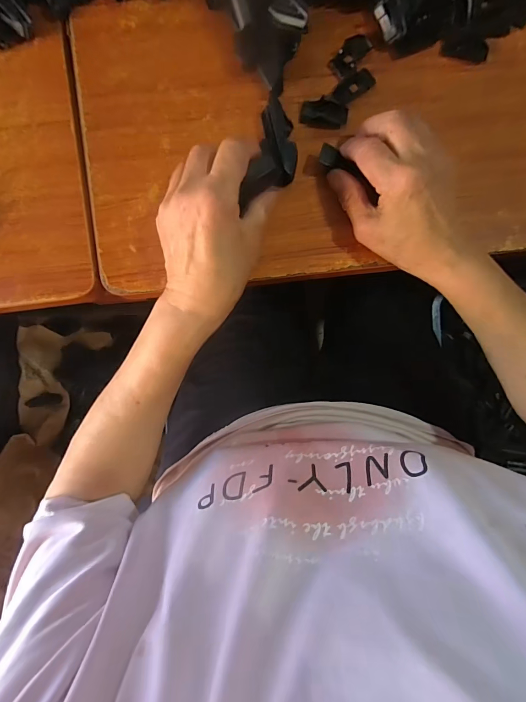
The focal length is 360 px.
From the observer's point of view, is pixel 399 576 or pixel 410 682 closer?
pixel 410 682

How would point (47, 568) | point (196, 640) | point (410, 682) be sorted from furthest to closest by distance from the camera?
point (47, 568) → point (196, 640) → point (410, 682)

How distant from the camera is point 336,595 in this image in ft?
0.61

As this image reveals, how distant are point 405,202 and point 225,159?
13.9 cm

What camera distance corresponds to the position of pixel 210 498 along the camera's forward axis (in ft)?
0.86

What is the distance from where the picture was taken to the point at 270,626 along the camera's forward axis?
0.580 feet

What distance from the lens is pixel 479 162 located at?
331 mm

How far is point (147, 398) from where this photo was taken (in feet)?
0.94

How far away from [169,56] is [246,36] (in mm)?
74

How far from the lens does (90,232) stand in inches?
12.69

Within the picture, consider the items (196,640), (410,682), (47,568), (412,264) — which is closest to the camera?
(410,682)

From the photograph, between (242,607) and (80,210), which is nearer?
(242,607)

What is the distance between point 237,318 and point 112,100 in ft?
0.83

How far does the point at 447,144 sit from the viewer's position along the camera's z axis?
0.33 m

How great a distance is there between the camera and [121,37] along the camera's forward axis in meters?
0.32

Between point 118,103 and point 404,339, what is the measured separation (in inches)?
17.02

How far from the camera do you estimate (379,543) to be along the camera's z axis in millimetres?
218

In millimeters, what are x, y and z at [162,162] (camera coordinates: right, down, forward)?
(-91, -171, 323)

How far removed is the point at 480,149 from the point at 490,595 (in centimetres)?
35.6

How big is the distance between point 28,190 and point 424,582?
1.392ft

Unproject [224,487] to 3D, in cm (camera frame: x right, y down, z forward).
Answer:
(-2.9, 10.3, 26.8)

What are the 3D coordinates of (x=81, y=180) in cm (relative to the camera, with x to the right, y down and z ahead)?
(-16.5, -15.4, 32.2)

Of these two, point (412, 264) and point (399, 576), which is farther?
point (412, 264)
